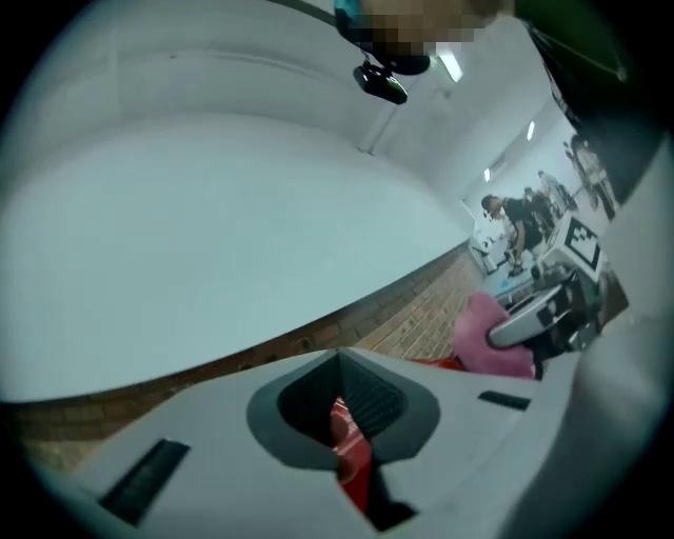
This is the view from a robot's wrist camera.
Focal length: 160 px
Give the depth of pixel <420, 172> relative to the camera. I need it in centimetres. About 260.4 cm.
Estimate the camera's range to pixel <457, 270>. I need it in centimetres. 146.2 cm.
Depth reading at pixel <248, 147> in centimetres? 62.0 cm from the camera.
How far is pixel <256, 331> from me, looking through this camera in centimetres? 32.0 cm or so.
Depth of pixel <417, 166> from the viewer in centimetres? Around 253.1 cm.
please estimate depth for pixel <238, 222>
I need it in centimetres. Around 41.8 cm.
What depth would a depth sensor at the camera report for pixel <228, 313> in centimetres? About 30.7 cm from the camera.
